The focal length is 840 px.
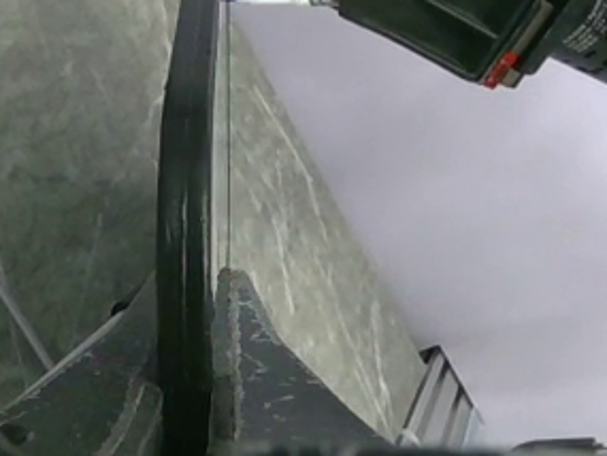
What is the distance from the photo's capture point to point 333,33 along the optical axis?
2.558 feet

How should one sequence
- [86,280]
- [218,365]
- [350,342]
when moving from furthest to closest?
[350,342]
[86,280]
[218,365]

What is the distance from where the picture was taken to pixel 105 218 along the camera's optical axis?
470 millimetres

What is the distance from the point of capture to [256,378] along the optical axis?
94mm

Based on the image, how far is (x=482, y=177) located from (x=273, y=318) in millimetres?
286

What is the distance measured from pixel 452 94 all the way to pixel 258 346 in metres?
0.689

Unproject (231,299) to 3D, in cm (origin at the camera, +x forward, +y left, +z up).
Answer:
(12.3, 1.1, -1.0)

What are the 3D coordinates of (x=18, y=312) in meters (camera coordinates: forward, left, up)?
(0.381, 0.133, -0.039)

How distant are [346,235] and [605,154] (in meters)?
0.237

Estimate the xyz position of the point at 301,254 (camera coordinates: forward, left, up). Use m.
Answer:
(0.675, 0.002, -0.021)

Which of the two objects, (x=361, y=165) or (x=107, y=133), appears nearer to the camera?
(x=107, y=133)

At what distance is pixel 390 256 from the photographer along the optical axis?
0.825 meters

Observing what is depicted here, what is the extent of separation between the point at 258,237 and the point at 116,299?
0.188 meters

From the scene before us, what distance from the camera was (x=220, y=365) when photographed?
0.097 meters

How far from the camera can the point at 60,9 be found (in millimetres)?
519

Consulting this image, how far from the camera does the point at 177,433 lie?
0.085m

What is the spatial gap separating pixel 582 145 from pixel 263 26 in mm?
312

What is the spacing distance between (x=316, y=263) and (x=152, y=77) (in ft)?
0.688

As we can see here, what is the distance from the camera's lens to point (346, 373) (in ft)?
2.142

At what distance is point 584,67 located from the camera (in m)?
0.450

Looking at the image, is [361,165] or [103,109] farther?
[361,165]

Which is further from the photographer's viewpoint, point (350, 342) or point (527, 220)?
point (527, 220)

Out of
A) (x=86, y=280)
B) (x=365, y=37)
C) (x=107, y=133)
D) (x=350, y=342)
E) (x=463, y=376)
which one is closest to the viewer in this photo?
(x=86, y=280)
